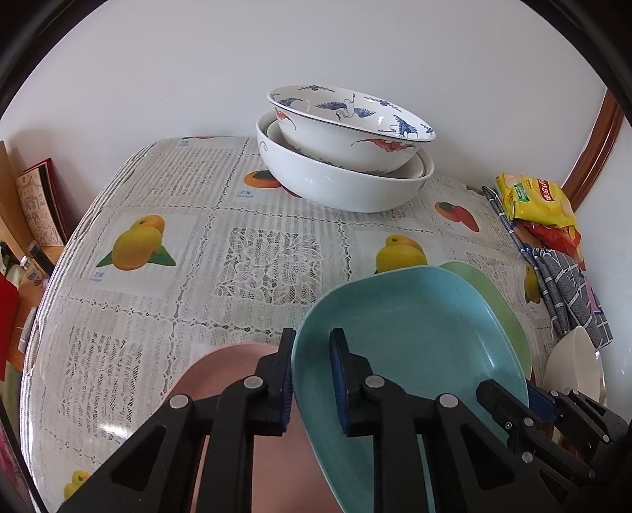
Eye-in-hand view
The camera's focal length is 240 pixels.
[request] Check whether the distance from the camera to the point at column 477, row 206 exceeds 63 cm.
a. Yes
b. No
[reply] b.
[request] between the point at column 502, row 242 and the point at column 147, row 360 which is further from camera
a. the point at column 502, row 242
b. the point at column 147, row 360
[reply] a.
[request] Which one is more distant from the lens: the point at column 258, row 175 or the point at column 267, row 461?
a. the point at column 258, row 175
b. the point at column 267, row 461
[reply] a.
